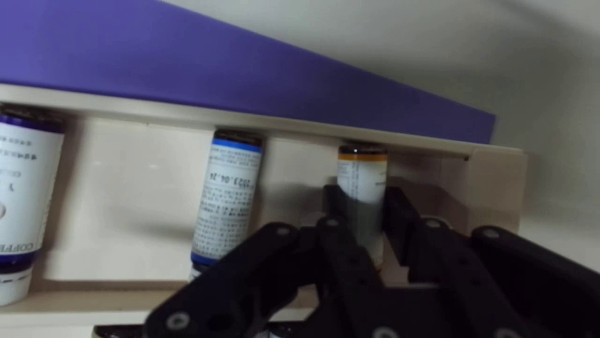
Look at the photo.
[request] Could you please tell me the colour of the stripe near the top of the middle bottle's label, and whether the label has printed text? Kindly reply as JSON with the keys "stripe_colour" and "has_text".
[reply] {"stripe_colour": "blue", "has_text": true}
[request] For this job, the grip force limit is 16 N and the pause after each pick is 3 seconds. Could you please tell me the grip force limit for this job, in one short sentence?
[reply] The grip force limit is 16 N.
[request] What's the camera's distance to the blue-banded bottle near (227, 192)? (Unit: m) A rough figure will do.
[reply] ~0.15 m
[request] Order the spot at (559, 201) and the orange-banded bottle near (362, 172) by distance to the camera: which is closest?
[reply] the orange-banded bottle near (362, 172)
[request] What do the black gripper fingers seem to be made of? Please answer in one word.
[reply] Plastic
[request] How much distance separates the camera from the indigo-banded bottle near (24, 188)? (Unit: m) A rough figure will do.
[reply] ~0.13 m
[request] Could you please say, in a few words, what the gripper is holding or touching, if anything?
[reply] A small bottle with an orange band
